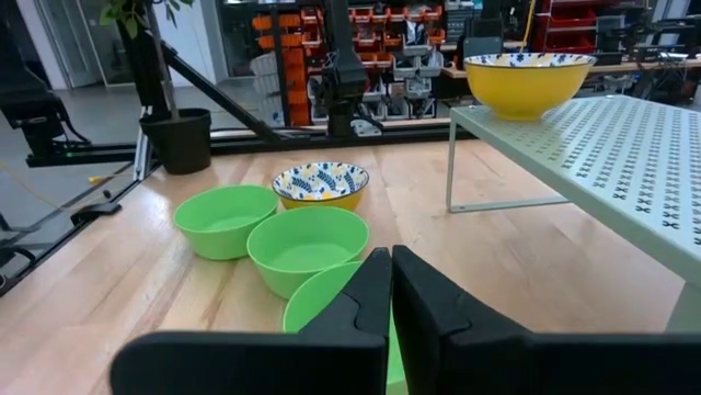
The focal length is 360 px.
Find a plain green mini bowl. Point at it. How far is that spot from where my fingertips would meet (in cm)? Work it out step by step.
Where the fingertips would meet: at (386, 260), depth: about 10.9 cm
Plain green mini bowl: at (217, 217), depth: about 46.4 cm
Forward = object depth - fingertip depth = 46.4 - 10.9 = 35.5 cm
Right of the fingertips: about -18.7 cm
Down from the fingertips: about 0.5 cm
Straight-line distance = sqrt(forward^2 + right^2 + down^2) = sqrt(35.5^2 + (-18.7)^2 + 0.5^2) = 40.1 cm
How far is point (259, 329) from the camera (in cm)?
30.2
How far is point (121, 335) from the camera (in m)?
0.304
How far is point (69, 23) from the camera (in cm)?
439.8
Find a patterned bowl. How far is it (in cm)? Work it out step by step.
Position in the image: (320, 182)
Edge pixels: (273, 184), (365, 186)
Span in the image = sqrt((365 - 273)^2 + (186 - 184)^2) = 92 px
Actual span: about 11.8 cm
Depth = focal length * actual span / span in the image = 360 * 11.8 / 92 = 46.2 cm
